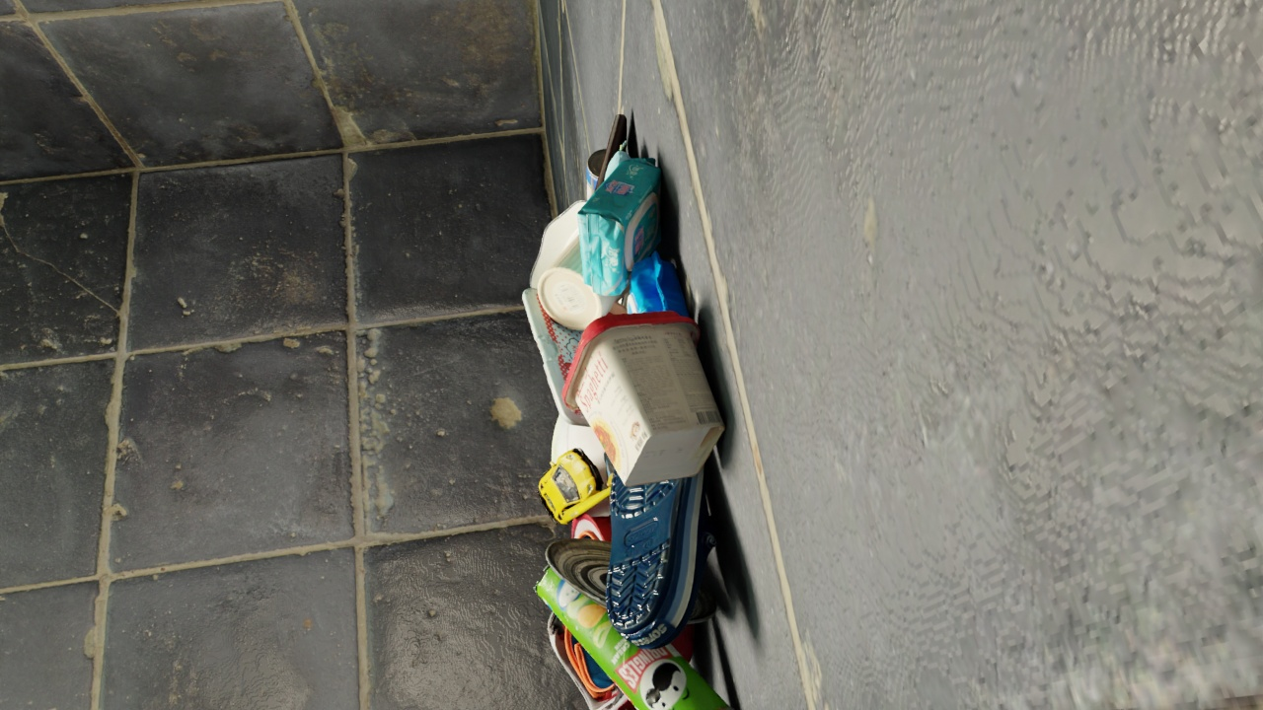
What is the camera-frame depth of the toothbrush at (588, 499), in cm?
100.2
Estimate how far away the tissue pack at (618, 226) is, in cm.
91.7
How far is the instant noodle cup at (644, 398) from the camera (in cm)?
79.2
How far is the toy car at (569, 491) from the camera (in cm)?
110.6
